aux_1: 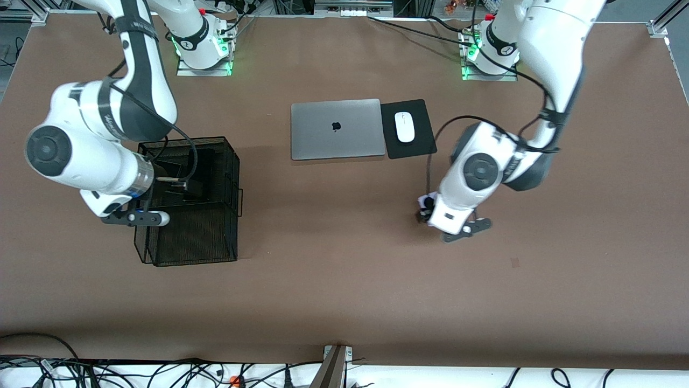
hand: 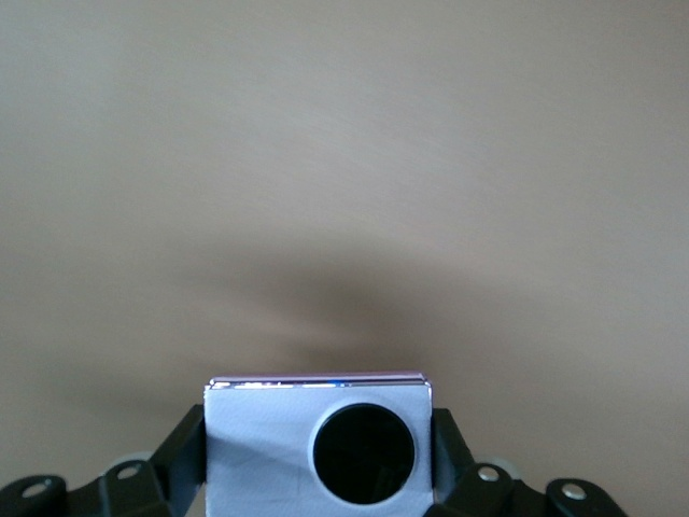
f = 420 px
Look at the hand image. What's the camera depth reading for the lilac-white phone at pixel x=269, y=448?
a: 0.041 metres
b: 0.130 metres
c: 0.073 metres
b
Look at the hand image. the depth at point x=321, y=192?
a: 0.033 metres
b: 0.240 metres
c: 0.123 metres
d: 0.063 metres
b
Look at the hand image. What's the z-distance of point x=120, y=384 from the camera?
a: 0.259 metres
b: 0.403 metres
a
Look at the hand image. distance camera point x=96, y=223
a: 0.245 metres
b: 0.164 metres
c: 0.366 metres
a
